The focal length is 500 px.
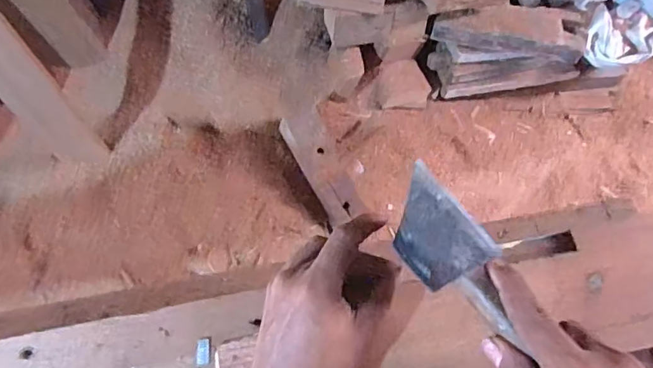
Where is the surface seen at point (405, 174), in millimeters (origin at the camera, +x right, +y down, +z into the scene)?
(192, -24, 1216)

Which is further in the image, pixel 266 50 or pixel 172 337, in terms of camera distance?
pixel 266 50

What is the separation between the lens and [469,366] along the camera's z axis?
40.8 cm

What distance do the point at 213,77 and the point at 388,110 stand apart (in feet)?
1.374

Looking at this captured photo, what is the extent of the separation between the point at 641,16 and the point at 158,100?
118.1 cm

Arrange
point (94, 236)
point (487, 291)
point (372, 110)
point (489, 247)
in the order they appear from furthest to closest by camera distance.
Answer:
point (372, 110), point (94, 236), point (487, 291), point (489, 247)

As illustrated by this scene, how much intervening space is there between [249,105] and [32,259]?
0.545 metres

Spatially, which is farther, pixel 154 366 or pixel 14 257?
pixel 14 257

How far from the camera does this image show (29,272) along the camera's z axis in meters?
1.074

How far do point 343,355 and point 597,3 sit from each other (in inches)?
46.84

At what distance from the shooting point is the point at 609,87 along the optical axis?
138.4 cm

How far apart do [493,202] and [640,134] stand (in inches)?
20.61

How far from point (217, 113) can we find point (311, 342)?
2.887ft

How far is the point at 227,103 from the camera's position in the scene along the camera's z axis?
115.1 centimetres

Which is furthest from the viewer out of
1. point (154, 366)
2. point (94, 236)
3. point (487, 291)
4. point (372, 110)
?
point (372, 110)

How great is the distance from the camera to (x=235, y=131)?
1.153 m

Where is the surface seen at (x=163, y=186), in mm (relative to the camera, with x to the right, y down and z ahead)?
(-347, 2, 1093)

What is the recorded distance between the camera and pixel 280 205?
3.649 ft

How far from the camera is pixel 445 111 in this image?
128.3 centimetres

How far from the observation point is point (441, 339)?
16.21 inches

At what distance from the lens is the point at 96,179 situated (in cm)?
110.5

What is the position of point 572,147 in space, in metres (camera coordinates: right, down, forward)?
(0.706, -0.105, 1.402)

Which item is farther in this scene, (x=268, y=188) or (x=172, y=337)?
(x=268, y=188)
